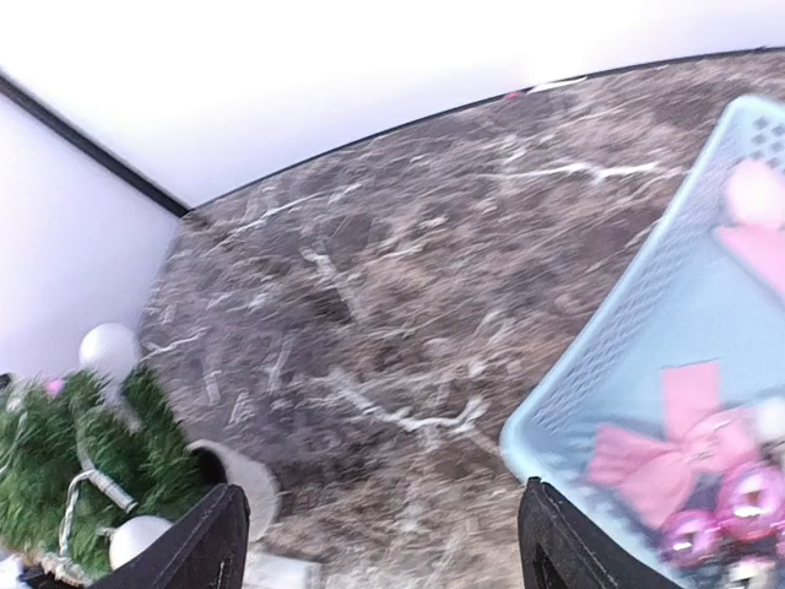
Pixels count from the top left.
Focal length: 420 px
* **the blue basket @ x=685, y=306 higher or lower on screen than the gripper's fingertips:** higher
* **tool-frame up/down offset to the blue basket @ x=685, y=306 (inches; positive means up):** -1
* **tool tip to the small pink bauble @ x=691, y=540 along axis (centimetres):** 3
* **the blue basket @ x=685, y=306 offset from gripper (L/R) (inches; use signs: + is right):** 8
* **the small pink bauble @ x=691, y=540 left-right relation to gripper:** right
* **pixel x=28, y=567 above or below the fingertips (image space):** below
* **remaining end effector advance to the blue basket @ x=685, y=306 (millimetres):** 157
